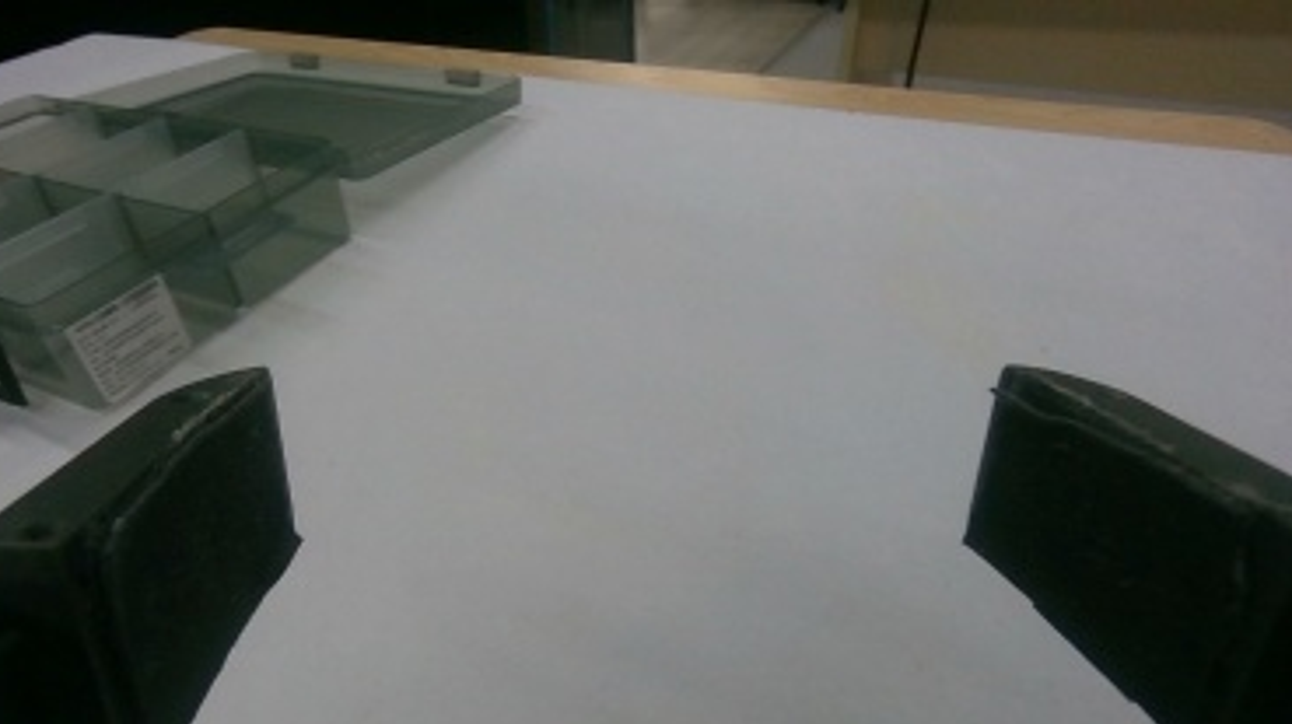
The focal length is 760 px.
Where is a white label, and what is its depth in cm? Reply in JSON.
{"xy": [131, 341], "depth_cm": 24.0}
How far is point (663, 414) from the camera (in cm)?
22.5
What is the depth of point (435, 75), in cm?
46.8
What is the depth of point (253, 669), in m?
0.171
